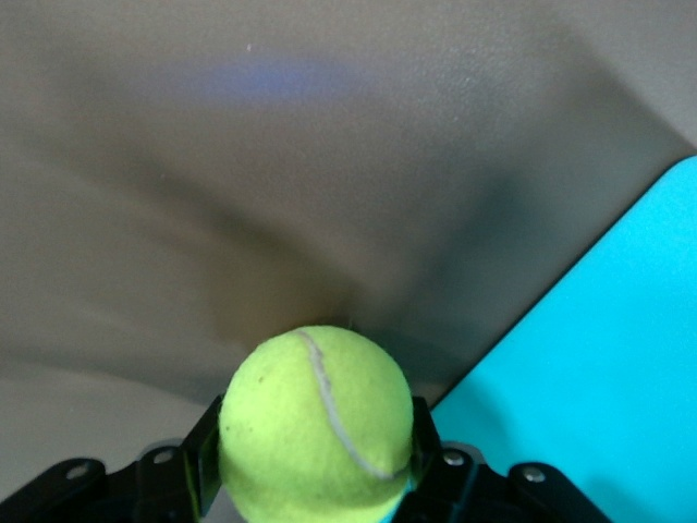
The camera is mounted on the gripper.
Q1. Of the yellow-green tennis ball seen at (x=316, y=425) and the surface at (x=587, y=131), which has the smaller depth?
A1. The yellow-green tennis ball seen at (x=316, y=425)

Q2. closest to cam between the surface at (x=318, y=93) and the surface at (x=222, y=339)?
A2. The surface at (x=318, y=93)

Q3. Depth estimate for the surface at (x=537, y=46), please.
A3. Roughly 11.8 cm

